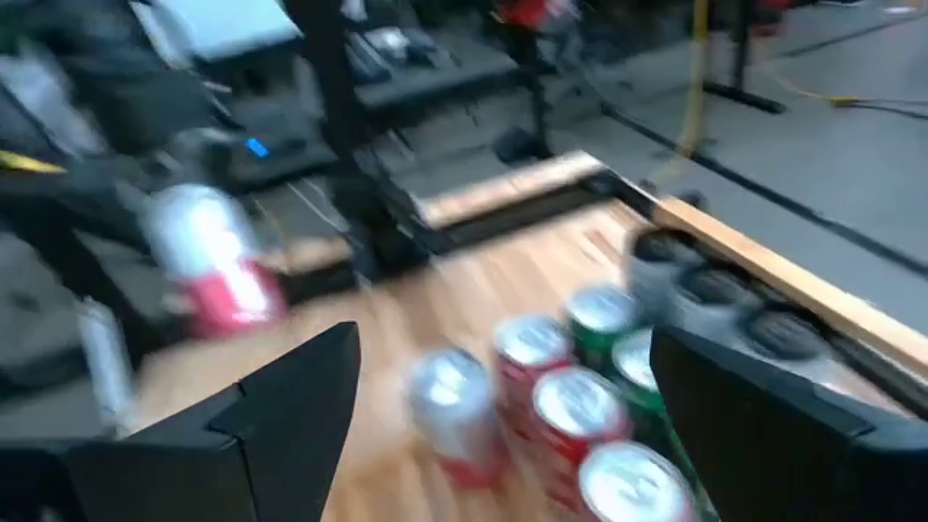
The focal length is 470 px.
Query: If the gripper and the silver lid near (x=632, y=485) were listed in the camera's left-to-right order, would the silver lid come last? Format: JSON
Result: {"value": "yes"}
Query: A stop to keep the silver lid from being dragged toward the gripper should go on which side of the silver lid, right or left, in the camera's view? Format: JSON
Result: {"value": "left"}
